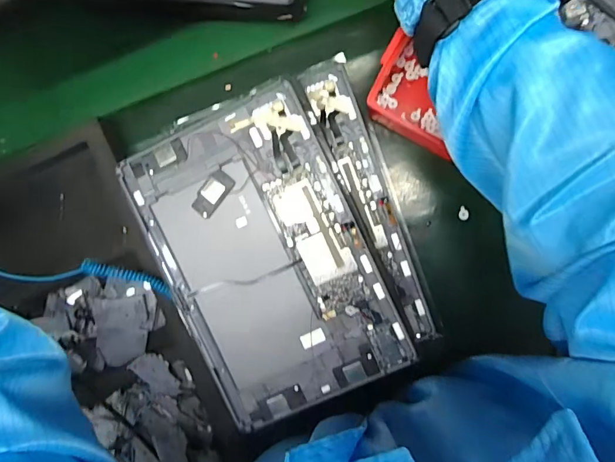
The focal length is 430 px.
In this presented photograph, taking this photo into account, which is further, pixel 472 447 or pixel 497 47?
pixel 497 47

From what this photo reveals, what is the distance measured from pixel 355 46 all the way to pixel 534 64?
22.3 centimetres

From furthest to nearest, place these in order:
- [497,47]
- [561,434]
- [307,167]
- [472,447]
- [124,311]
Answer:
[124,311]
[307,167]
[497,47]
[472,447]
[561,434]

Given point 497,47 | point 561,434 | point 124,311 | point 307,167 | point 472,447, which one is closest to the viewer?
point 561,434

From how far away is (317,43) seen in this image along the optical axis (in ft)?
1.428

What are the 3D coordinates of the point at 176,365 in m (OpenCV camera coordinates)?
(-0.134, 0.138, 0.440)

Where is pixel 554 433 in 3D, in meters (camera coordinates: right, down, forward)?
(0.106, 0.087, 0.184)

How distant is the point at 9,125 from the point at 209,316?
0.320 m

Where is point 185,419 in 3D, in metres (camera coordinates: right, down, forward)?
(-0.124, 0.191, 0.435)

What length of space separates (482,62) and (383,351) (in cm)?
22.8

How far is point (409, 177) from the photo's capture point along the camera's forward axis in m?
0.431

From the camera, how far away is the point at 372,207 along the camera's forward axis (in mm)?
378

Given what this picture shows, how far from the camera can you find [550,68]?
25.1cm

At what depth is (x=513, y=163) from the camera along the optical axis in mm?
265

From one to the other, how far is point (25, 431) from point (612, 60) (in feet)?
1.382

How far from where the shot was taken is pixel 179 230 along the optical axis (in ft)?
1.212

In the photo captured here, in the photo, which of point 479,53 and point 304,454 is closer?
point 304,454

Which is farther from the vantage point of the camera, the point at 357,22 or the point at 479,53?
the point at 357,22

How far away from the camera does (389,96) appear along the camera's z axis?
1.364 ft

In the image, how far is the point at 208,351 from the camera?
372mm

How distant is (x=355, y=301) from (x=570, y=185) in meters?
0.179

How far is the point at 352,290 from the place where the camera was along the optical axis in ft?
1.173

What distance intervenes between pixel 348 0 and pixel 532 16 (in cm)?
21.6
